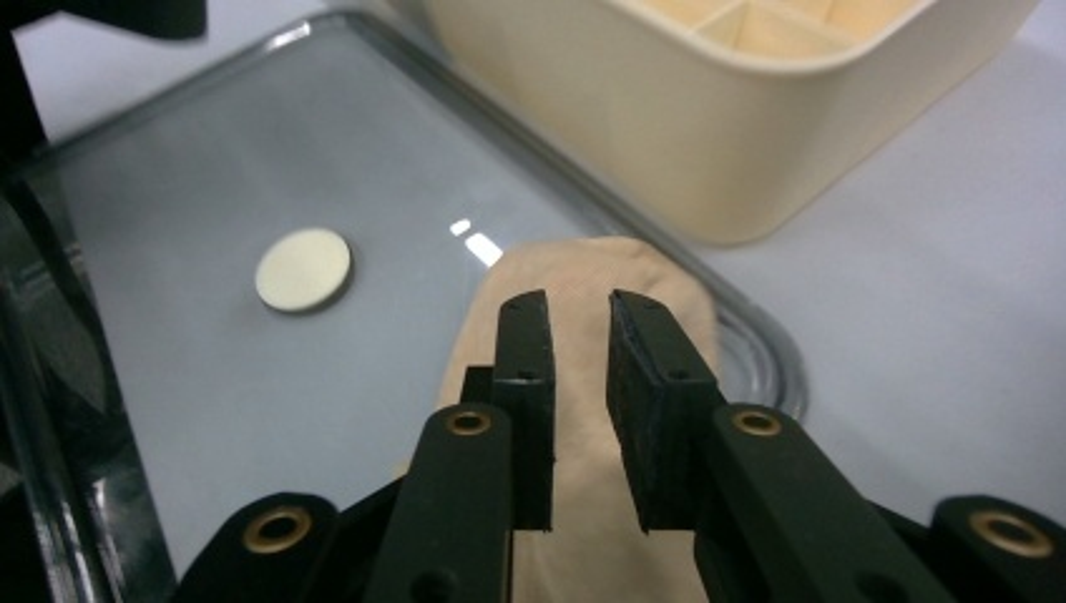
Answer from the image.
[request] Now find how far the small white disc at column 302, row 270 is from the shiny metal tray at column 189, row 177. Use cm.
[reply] 8.9
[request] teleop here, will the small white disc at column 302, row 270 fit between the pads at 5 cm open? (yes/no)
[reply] Yes
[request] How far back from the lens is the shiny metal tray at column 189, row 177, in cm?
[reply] 23.6
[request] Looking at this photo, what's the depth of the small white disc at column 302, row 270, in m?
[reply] 0.195
